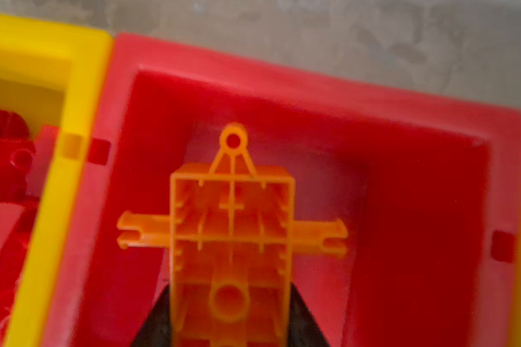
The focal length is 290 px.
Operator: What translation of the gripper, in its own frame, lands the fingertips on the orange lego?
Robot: It's 0.0 cm right, 3.2 cm up and 0.1 cm back.
